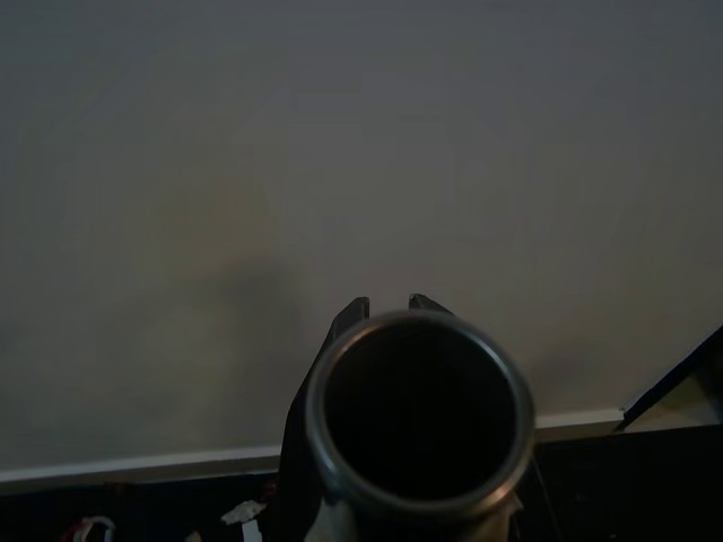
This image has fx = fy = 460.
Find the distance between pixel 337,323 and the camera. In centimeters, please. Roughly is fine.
9 cm
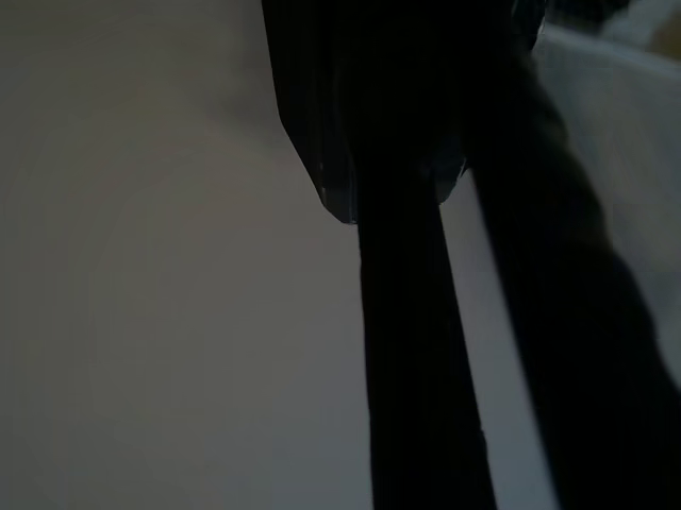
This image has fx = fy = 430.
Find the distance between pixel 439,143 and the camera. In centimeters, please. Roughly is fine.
7 cm
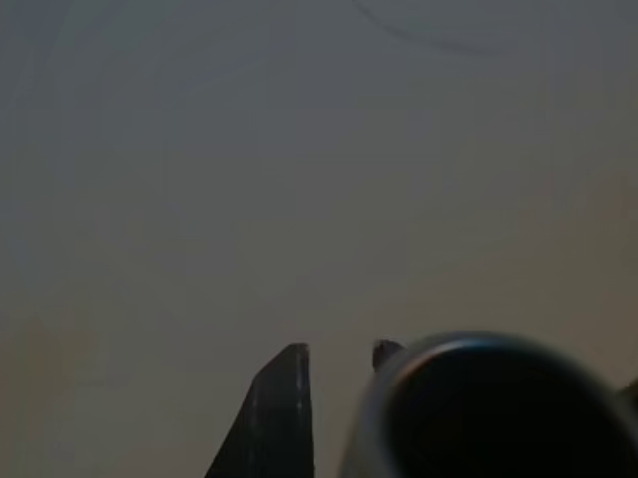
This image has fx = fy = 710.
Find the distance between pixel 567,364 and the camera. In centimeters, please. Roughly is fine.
6 cm
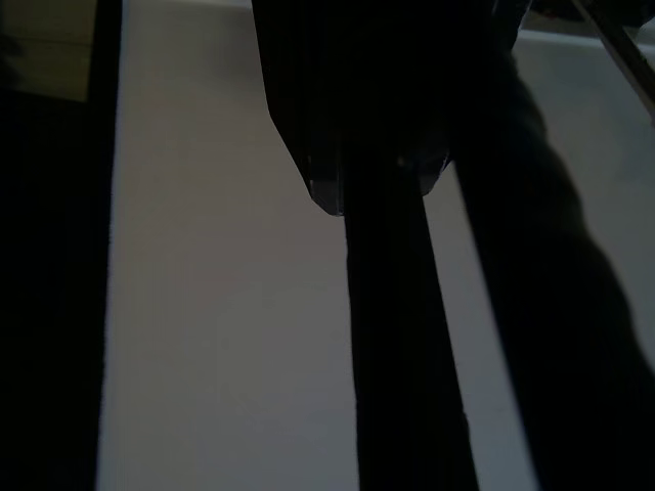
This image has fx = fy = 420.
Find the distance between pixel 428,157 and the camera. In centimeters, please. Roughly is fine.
6 cm
